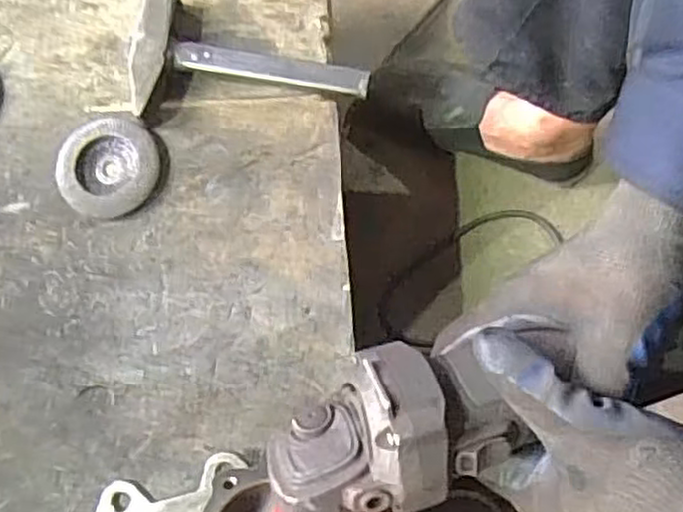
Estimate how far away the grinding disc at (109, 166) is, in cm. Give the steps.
Opposite edges: (54, 165), (165, 165)
Real size ~ 10.2 cm
Size in the image = 165 - 54 = 111 px
Focal length ~ 730 px
Distance from the camera = focal length * real size / size in the image = 730 * 10.2 / 111 = 67.1 cm
